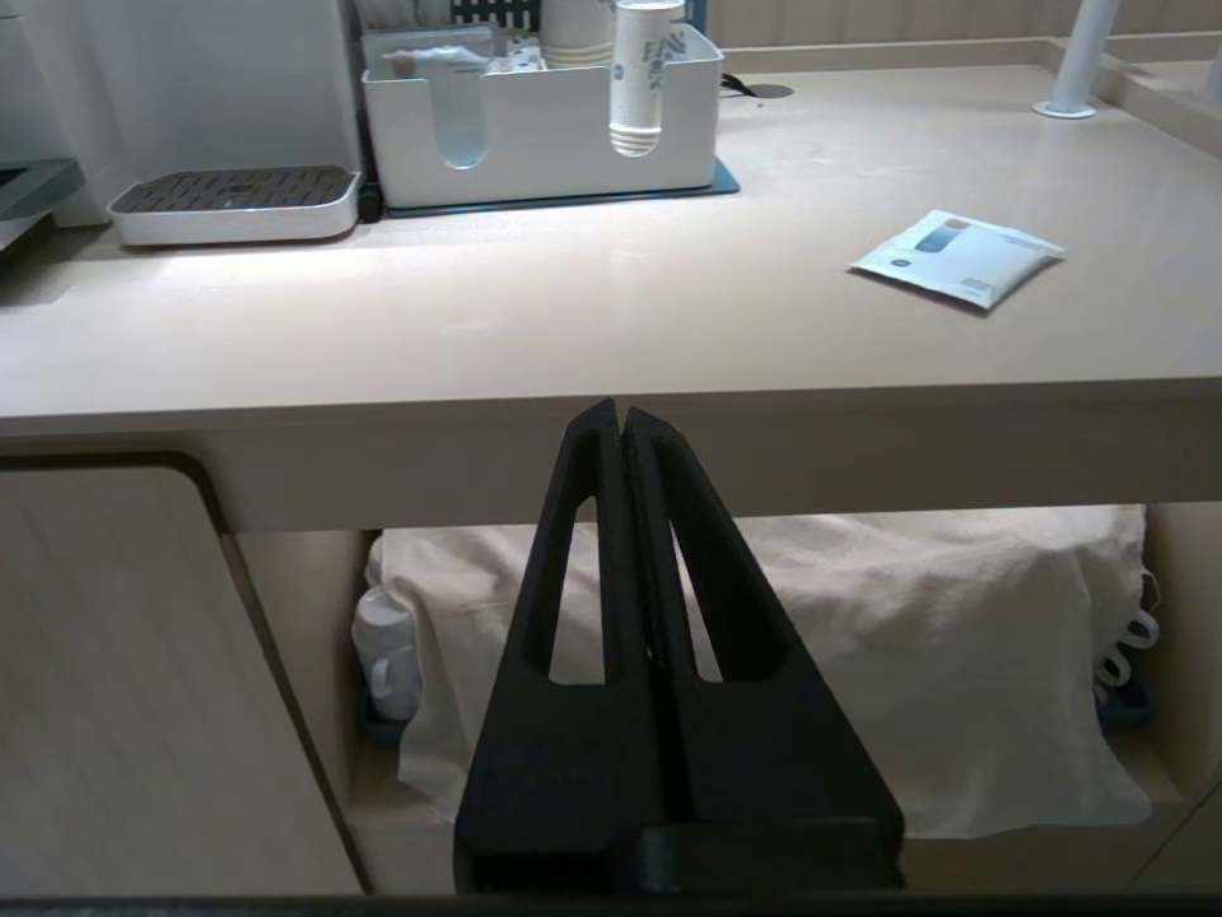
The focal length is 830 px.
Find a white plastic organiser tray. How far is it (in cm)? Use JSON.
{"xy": [551, 157], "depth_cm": 66.7}
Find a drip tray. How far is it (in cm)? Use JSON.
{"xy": [234, 205], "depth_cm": 64.0}
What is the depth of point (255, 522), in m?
0.53
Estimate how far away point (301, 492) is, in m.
0.51
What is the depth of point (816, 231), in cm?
62.8
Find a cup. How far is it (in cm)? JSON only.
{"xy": [630, 71], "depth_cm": 64.2}
